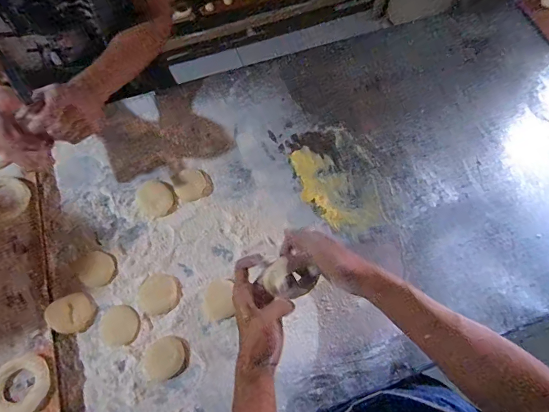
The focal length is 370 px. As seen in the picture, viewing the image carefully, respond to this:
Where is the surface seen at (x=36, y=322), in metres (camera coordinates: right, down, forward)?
(-0.350, 0.172, 0.549)

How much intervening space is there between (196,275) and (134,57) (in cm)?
45.1

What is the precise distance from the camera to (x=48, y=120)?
0.510 metres

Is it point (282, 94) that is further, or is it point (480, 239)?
point (282, 94)

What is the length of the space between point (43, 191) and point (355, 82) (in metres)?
0.617

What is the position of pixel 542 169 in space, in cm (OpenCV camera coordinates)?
(48.0, -6.6, 66.7)

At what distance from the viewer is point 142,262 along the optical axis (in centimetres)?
60.1

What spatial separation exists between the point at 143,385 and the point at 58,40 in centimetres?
58.7

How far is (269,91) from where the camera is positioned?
747 mm

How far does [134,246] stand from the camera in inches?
24.10

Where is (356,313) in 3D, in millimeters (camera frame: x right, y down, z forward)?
(126, 165, 572)

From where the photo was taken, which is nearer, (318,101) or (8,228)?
(8,228)

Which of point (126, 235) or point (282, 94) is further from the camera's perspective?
point (282, 94)

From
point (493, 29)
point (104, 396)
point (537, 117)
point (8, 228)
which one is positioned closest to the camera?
point (104, 396)

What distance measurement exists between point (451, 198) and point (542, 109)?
0.282 m

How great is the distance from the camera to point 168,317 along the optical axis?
1.876 feet

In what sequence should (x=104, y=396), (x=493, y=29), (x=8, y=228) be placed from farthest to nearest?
(x=493, y=29)
(x=8, y=228)
(x=104, y=396)

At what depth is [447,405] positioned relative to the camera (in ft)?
1.562

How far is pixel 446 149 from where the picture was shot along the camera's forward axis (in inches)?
26.87

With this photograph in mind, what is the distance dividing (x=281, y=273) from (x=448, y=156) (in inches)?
16.14

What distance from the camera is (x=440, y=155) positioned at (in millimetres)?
676

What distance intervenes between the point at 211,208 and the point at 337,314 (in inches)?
10.54

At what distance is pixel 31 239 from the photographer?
599 mm
